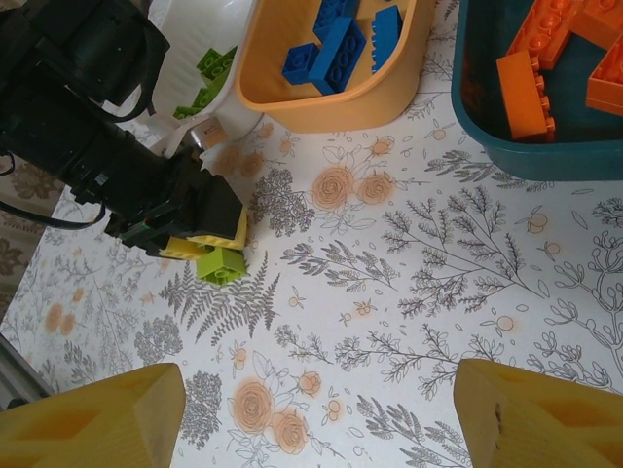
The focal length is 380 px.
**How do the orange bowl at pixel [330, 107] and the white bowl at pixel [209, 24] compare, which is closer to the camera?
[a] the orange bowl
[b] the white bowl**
a

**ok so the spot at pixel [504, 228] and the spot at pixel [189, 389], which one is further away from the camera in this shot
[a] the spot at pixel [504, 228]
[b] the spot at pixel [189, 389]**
b

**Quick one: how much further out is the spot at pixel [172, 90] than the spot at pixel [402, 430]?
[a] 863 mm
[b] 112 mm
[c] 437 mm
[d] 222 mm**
d

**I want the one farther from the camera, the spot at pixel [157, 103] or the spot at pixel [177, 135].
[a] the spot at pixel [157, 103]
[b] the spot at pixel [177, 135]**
a

